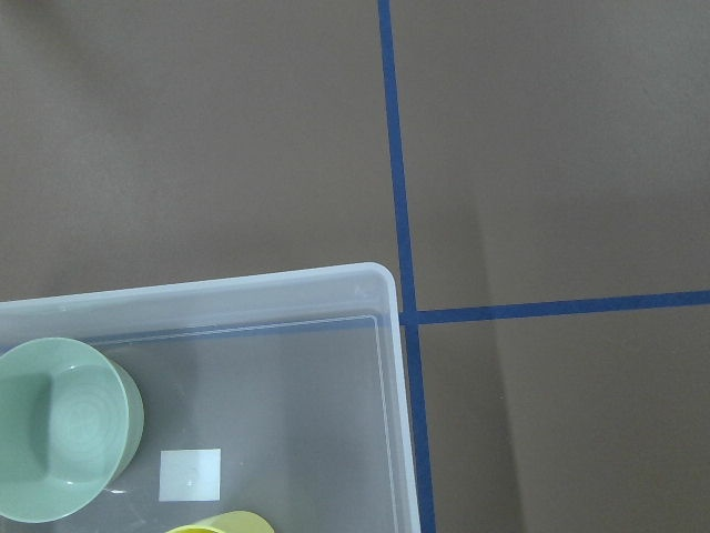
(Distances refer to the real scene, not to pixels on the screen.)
Q: Can you estimate how far point <520, 510> is from point <151, 370>?
A: Roughly 287 millimeters in a straight line.
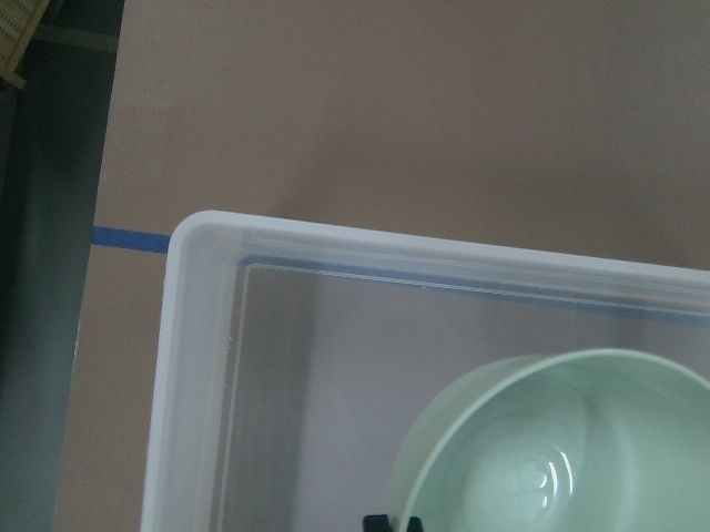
Q: Can you estimate how far point <255, 284> is from point <203, 295>?
A: Roughly 59 millimeters in a straight line.
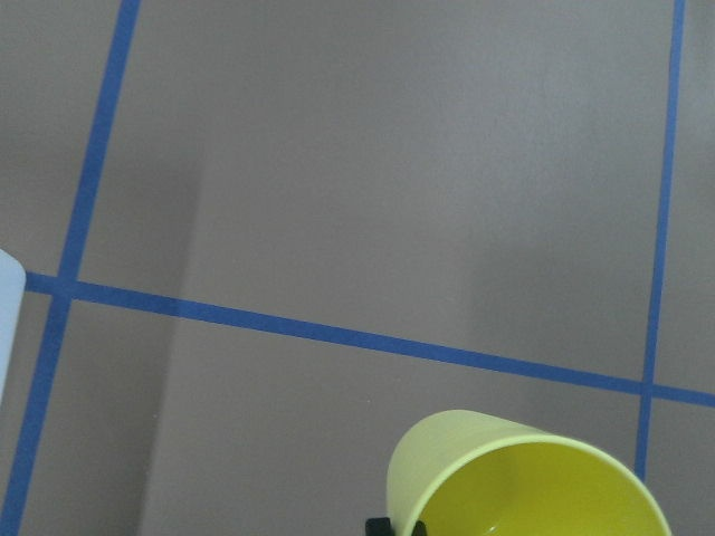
Q: Can you estimate how far point <179, 347> is from point <228, 510>?
A: Roughly 97 millimeters in a straight line.
